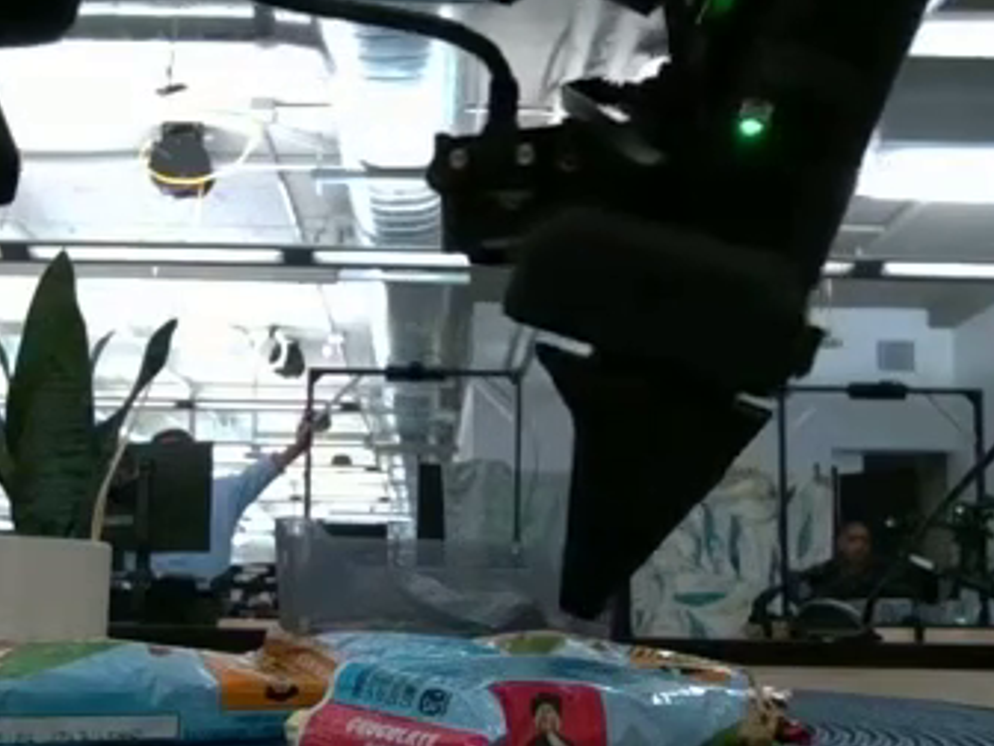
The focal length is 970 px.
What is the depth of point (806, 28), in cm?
23.4
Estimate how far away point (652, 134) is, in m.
0.252
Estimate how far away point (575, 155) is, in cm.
25.1
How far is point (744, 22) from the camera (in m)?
0.240
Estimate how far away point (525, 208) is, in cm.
26.4
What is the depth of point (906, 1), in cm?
23.7
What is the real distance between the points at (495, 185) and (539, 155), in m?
0.013
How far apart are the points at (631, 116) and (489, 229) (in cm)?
4.7
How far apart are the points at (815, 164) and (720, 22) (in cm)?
4.4
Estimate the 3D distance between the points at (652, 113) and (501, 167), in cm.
4.3
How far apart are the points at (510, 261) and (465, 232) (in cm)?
4.5
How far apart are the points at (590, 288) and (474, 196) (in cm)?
7.1
